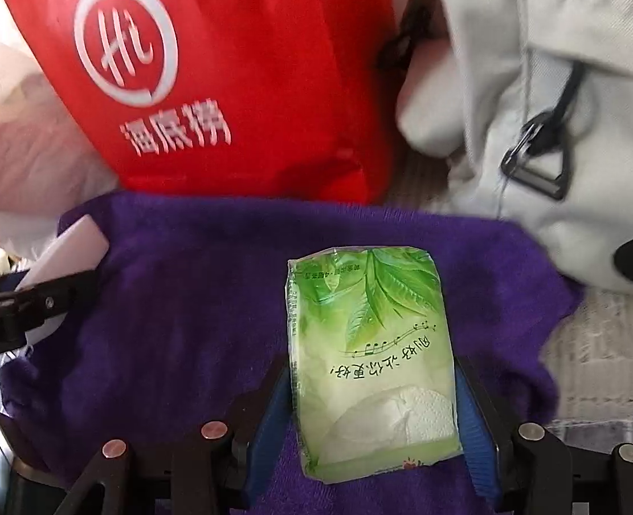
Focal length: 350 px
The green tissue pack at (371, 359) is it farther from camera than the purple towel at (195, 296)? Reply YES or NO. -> NO
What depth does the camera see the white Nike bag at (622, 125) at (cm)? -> 9.1 cm
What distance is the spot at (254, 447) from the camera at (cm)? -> 7.1 cm
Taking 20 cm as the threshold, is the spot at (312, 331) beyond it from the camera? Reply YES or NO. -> NO
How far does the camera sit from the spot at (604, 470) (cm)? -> 4.9 cm
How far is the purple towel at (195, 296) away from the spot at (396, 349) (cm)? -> 15.8 cm
